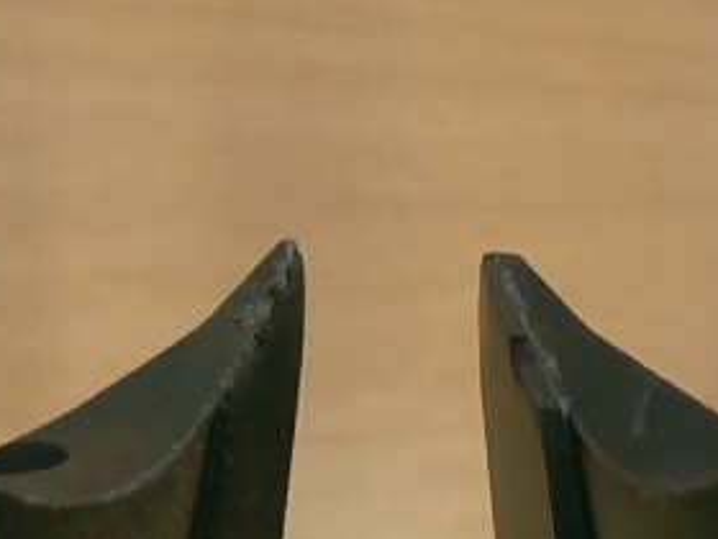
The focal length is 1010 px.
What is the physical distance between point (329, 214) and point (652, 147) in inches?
7.66

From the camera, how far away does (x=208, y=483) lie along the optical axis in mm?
83

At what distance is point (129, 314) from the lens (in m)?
0.413

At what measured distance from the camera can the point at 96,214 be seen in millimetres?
416

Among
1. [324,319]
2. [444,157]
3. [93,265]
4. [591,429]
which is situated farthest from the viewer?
[444,157]

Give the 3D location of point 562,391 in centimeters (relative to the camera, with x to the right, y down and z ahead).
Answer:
(1.9, 1.1, 9.3)

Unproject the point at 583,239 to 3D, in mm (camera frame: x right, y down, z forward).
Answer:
(113, -15, 505)

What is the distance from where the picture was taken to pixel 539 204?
500mm

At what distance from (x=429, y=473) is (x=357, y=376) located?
0.053 m

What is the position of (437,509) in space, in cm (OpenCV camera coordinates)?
(3.4, 10.2, 44.5)

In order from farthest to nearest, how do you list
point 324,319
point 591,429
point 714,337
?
1. point 714,337
2. point 324,319
3. point 591,429

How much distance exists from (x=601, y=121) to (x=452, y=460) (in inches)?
7.77

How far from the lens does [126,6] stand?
439mm

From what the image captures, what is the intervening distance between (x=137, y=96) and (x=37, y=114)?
4.2cm

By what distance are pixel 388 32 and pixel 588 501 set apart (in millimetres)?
436

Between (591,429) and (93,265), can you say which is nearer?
(591,429)

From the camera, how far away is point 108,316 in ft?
1.345

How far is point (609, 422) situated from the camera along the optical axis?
0.084 meters

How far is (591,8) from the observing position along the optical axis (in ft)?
1.775

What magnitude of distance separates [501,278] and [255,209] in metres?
0.317

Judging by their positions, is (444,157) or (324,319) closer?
(324,319)

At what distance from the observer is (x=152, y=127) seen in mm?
432

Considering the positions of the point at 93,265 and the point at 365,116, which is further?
the point at 365,116
